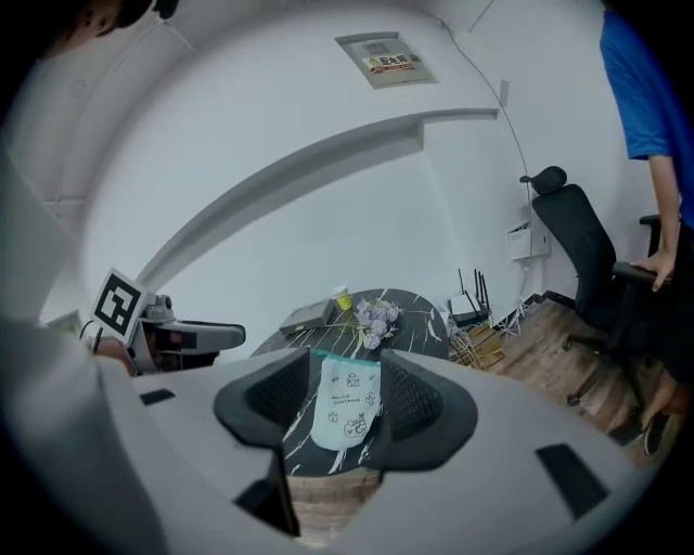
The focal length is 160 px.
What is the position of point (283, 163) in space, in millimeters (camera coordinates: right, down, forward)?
(-301, -525, 666)

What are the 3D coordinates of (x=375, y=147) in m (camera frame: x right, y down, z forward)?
(0.159, -0.687, 0.761)

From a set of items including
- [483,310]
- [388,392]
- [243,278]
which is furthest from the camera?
[243,278]

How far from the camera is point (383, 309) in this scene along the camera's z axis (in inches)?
19.59

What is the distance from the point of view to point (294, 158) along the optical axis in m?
0.672

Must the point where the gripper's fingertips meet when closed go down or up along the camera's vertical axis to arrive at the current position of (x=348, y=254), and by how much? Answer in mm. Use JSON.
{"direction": "up", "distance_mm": 157}

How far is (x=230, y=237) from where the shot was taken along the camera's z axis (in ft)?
2.748

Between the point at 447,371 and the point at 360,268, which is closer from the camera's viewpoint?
the point at 447,371

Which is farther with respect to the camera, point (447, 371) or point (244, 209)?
point (244, 209)

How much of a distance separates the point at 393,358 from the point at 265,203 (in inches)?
38.13

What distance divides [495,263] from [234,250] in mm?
1625

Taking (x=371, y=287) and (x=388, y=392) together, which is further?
(x=371, y=287)

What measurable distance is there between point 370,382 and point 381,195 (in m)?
0.840

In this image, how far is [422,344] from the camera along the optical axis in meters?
0.373

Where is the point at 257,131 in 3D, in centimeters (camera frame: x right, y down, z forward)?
(-42.8, -68.0, 58.0)

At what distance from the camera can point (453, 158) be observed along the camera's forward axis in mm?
693

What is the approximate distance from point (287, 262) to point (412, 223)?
28.79 inches

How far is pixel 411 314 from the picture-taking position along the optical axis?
0.509 meters

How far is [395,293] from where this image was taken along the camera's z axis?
2.324 ft

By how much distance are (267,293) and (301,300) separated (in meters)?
0.217

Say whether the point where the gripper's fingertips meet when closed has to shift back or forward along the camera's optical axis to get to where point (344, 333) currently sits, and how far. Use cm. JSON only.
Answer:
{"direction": "forward", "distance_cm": 46.9}

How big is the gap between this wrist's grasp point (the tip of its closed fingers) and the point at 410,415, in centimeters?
6.1

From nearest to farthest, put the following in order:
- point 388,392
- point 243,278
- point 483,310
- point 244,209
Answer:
1. point 388,392
2. point 483,310
3. point 244,209
4. point 243,278

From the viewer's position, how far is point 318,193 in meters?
0.808

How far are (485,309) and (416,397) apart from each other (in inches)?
37.81

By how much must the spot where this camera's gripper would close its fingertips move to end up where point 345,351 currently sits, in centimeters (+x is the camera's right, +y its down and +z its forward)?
(0.3, 18.8, 36.5)

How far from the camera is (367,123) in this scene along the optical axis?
1.949 ft
